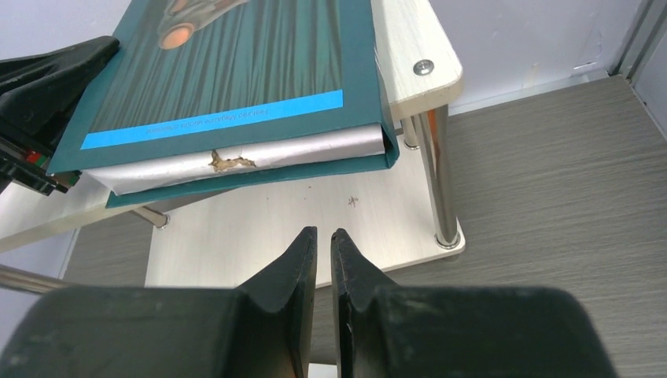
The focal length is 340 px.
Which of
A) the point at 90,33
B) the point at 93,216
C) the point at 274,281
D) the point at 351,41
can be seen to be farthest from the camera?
the point at 90,33

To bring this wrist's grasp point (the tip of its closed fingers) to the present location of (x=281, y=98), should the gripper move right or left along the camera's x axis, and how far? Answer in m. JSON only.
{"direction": "left", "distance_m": 0.021}

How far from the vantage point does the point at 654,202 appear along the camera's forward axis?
42.7 cm

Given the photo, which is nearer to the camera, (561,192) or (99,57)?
(99,57)

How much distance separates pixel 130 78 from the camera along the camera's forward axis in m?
0.211

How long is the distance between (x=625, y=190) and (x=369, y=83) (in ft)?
1.548

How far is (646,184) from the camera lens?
44.0cm

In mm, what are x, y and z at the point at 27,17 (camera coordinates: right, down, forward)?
(-397, -231, 445)

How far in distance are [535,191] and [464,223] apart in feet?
0.355

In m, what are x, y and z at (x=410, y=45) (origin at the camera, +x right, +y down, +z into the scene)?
(0.050, -0.091, 0.209)

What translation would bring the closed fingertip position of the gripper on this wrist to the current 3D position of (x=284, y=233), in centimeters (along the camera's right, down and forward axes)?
(-6.5, 4.3, 36.4)

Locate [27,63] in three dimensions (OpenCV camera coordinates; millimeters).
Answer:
(-186, -80, 207)

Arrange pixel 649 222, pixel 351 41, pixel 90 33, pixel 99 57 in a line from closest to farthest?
1. pixel 351 41
2. pixel 99 57
3. pixel 649 222
4. pixel 90 33

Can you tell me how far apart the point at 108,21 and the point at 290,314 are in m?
0.545

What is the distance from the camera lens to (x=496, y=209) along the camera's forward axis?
0.489 meters

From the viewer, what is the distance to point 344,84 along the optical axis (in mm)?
163

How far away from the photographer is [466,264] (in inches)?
18.43

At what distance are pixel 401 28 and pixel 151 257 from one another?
0.551m

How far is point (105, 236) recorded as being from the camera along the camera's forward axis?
0.743 m

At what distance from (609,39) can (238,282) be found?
662 mm

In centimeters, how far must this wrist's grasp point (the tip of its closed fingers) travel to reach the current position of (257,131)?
5.9

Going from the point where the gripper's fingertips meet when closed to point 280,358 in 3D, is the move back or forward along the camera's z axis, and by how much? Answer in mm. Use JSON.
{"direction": "back", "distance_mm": 92}

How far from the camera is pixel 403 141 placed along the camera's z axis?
517 mm

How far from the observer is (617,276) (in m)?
0.404

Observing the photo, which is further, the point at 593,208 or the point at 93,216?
the point at 593,208

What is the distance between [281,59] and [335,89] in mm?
44

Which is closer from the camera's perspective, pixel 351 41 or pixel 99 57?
pixel 351 41
